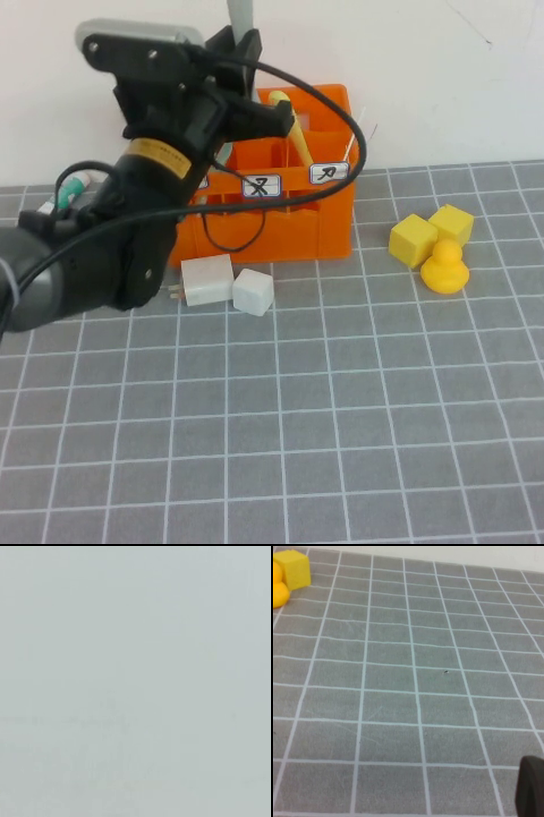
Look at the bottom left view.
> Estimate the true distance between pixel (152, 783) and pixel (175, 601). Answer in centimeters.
Best guess: 6.7 centimeters.
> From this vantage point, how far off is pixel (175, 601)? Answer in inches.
It's roughly 10.0 inches from the lens.
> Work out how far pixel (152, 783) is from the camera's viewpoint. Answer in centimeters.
26.0 centimeters, roughly.
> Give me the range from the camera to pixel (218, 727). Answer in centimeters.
I'd estimate 26.5 centimeters.
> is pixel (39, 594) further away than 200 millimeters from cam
yes
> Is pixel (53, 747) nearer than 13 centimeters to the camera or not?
no
